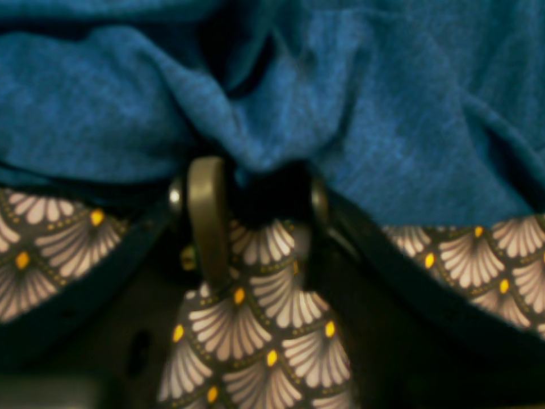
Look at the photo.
The distance of the surface at (147,24) from the cloth located at (258,113) is about 44 millimetres.
Between the cloth located at (258,113) and the surface at (542,241), the one that comes first in depth is the cloth located at (258,113).
The surface at (147,24) is at a depth of 96 millimetres.
The distance between the lens and the surface at (189,83) is 95 millimetres.
